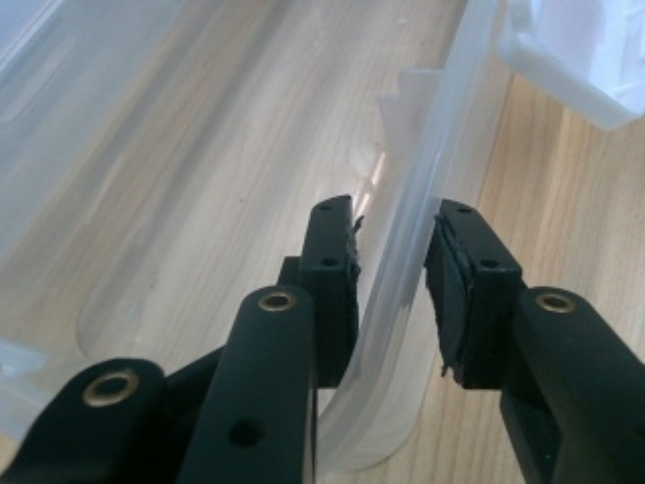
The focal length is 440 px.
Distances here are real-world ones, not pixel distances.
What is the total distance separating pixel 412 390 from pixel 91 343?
0.509ft

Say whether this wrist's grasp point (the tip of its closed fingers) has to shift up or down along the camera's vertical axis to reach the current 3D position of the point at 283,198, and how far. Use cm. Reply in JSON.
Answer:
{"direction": "up", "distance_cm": 2.8}

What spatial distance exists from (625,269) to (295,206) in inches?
5.70

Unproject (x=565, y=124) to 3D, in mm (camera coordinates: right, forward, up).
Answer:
(112, 191, 54)

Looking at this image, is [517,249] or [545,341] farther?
[517,249]

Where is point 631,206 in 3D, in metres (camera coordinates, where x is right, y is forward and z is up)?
(0.125, 0.165, 0.014)

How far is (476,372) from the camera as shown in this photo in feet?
0.264

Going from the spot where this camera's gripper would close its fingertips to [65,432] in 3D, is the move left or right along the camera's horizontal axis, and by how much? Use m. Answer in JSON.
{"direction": "left", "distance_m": 0.051}

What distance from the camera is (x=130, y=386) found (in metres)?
0.062

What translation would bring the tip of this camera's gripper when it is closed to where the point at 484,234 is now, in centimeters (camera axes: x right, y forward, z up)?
(1.3, -2.3, 0.8)

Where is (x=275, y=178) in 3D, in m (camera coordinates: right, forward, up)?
(-0.024, 0.229, 0.033)

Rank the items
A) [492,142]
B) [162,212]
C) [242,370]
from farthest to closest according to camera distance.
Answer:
1. [162,212]
2. [492,142]
3. [242,370]

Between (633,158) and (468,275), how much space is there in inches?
5.81

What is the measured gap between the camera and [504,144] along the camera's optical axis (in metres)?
0.196

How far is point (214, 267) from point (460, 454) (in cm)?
13.6

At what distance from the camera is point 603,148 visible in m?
0.180

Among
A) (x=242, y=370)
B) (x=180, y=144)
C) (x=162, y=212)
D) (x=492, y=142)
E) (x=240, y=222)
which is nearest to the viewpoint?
(x=242, y=370)

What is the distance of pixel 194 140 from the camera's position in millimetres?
262

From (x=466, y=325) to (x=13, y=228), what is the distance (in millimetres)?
278

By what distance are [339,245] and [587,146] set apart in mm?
152

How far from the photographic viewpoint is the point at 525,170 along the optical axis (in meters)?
0.187

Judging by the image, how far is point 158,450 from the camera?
60 mm

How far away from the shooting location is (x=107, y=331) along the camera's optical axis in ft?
0.718

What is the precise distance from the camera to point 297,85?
0.843 ft

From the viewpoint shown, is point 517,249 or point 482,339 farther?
point 517,249

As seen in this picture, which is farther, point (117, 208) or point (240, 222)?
point (117, 208)

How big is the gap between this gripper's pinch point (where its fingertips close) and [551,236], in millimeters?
95
